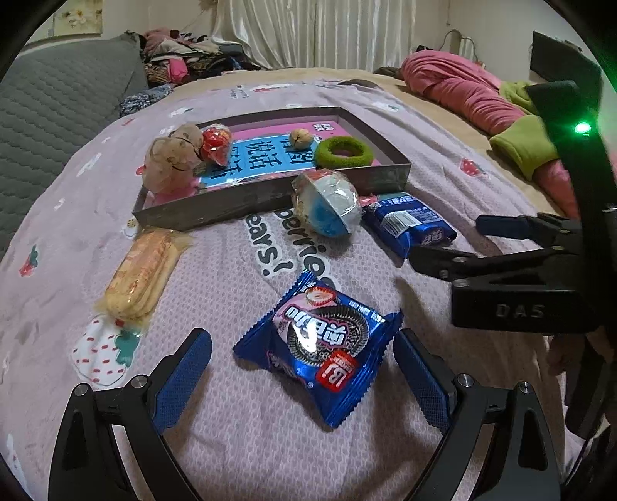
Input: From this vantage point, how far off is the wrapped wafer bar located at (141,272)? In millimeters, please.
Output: 145 millimeters
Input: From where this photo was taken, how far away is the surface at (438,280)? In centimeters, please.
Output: 15.9 centimeters
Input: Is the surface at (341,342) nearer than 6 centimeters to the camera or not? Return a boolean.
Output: False
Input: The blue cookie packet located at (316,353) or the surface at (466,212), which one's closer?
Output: The blue cookie packet located at (316,353)
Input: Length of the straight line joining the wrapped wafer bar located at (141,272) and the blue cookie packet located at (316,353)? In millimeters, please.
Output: 135 millimeters
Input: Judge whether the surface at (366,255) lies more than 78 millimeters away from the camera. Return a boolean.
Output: True
